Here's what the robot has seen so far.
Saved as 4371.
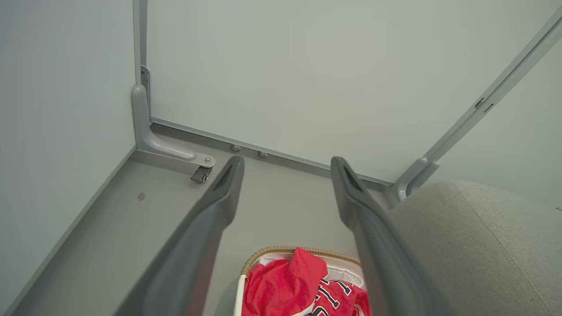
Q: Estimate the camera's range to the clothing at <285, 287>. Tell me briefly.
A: About 36.8 centimeters from the camera.
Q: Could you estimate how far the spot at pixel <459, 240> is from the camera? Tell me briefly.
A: Roughly 42.4 centimeters from the viewpoint.
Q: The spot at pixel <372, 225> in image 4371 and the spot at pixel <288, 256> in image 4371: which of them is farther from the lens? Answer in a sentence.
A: The more distant is the spot at pixel <288, 256> in image 4371.
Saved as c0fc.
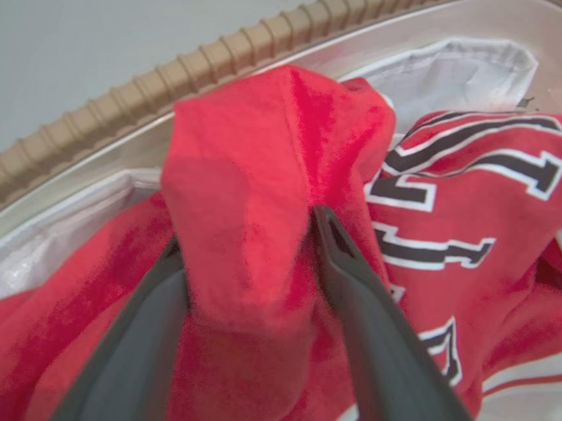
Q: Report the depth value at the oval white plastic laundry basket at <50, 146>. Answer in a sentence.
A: That's 7.5 centimeters.
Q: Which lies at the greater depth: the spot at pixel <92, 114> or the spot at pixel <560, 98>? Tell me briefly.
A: Probably the spot at pixel <560, 98>.
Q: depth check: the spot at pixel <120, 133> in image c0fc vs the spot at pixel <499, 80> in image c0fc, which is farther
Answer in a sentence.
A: The spot at pixel <499, 80> in image c0fc sits farther back.
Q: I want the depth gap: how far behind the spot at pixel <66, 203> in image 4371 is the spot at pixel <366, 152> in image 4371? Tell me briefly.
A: 42.6 centimeters behind.
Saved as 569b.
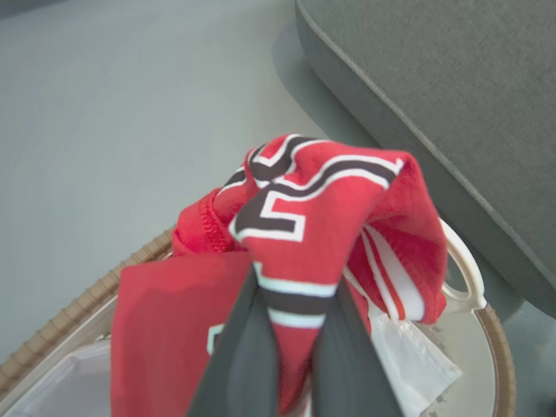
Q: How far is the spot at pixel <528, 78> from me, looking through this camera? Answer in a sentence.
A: I'd say 19.2 centimeters.
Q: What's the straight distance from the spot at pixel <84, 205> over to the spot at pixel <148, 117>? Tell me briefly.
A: Best guess: 12.5 centimeters.
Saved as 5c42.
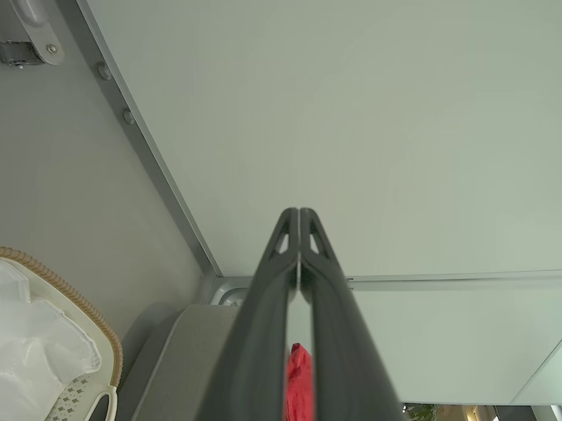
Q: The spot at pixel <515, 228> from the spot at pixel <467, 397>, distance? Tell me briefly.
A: Around 95.8 centimeters, point to point.
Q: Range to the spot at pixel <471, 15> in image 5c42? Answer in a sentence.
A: The camera is 40.3 centimeters from the spot at pixel <471, 15> in image 5c42.
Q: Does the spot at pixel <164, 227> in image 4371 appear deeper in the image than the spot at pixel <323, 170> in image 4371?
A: No.
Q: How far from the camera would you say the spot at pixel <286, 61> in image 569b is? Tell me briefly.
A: 42.2 centimeters, roughly.
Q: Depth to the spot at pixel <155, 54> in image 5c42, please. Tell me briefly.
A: Around 52.9 centimeters.
